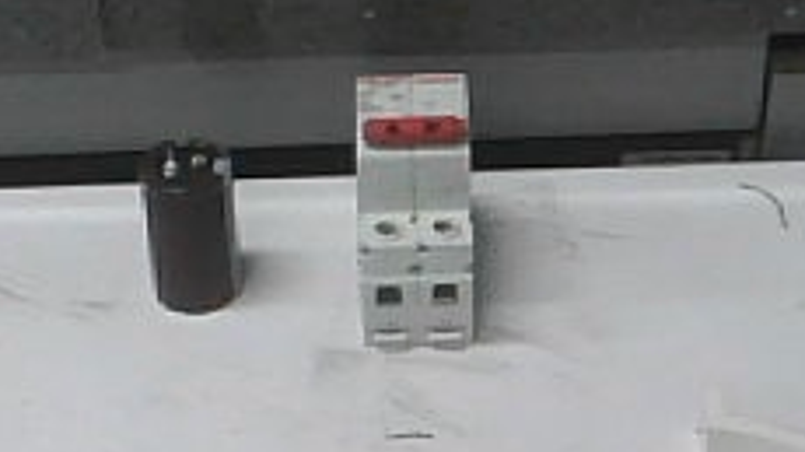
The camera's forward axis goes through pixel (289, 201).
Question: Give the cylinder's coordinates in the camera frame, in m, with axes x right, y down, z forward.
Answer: (-0.032, -0.009, 0.541)

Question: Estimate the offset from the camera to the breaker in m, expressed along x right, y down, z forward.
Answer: (0.038, -0.024, 0.520)

